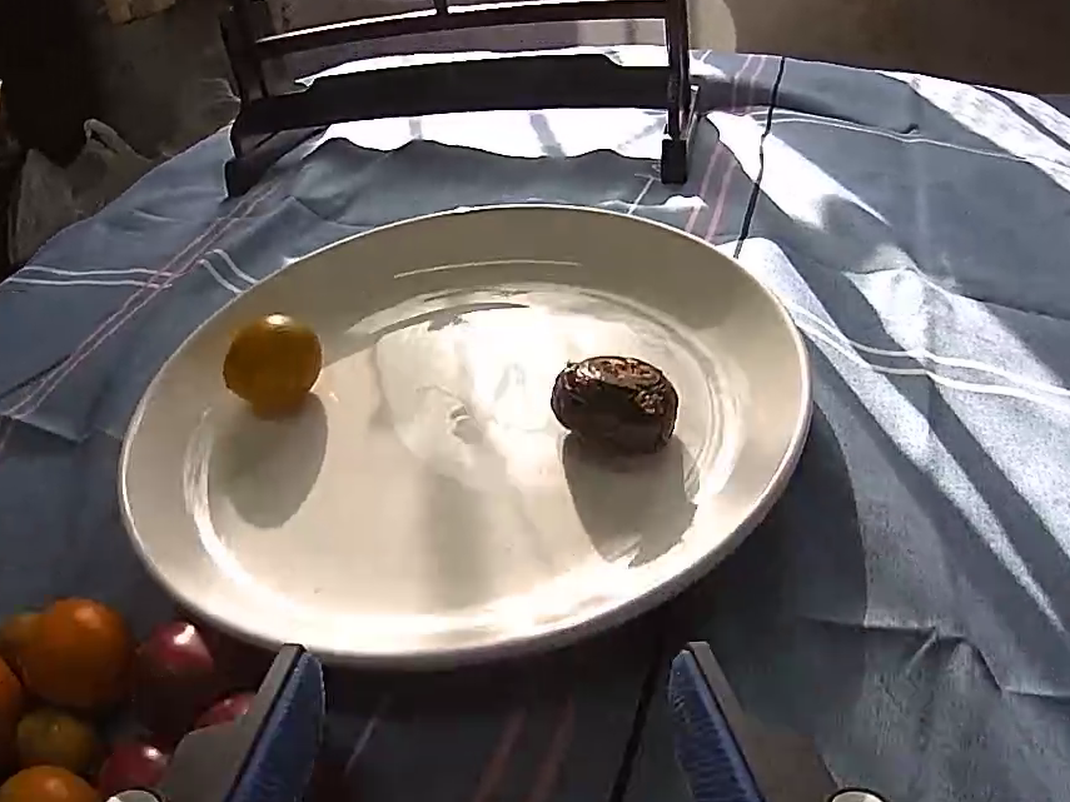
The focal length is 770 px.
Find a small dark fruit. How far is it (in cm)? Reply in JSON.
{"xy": [616, 401], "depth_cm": 25.8}
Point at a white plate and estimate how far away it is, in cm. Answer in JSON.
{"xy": [421, 519], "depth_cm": 26.3}
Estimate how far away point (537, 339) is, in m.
0.33
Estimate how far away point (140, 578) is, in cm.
26.6
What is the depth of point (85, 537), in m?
0.28
